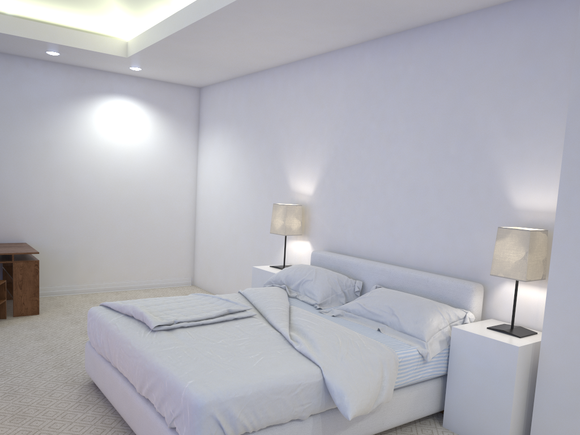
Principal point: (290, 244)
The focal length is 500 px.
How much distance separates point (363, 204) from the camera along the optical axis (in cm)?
399

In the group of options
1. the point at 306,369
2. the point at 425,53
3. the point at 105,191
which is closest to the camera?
the point at 306,369

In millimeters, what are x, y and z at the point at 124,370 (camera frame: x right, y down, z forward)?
(-850, 647, 2581)

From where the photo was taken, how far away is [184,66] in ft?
16.8

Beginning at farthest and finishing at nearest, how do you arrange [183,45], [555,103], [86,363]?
[183,45]
[86,363]
[555,103]

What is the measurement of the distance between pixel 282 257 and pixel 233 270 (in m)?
0.98

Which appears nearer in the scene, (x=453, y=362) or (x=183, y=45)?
(x=453, y=362)

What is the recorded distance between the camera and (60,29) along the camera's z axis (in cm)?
452

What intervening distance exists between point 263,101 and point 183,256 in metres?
2.33

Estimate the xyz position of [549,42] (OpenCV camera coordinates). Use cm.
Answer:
(144, -112, 279)

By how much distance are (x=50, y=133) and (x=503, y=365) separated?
490cm

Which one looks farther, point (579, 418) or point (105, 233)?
point (105, 233)

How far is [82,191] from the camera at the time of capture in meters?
5.59

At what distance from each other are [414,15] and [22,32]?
3.33 metres

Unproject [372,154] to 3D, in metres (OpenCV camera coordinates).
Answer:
(0.64, -0.70, 3.90)

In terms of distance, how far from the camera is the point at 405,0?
3052 mm

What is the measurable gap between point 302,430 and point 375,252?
73.3 inches

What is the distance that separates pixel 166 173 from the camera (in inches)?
242

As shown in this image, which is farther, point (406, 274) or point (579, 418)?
point (406, 274)

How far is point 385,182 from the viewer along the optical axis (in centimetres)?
380

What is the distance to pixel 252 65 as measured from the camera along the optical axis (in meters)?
4.94

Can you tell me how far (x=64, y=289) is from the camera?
5598 mm

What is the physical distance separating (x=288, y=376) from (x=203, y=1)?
108 inches
